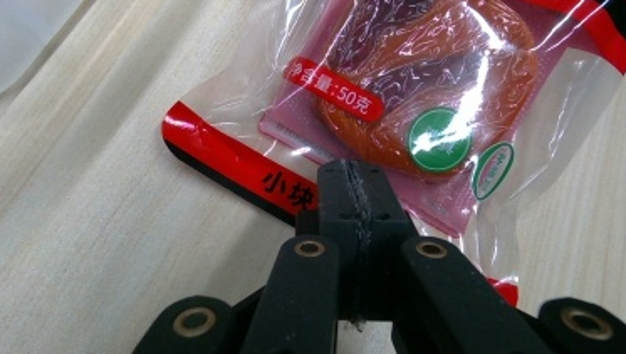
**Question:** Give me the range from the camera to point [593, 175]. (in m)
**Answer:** Roughly 0.131 m.

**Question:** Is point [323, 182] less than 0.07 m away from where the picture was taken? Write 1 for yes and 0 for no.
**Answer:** 0

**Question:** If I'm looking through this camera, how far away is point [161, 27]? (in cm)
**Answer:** Close to 11.8 cm.

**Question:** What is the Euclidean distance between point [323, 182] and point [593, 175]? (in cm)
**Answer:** Approximately 10.8 cm.

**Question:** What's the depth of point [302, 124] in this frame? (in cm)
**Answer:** 11.4 cm or so.

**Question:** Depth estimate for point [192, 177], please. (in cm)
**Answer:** Somewhere near 10.9 cm.

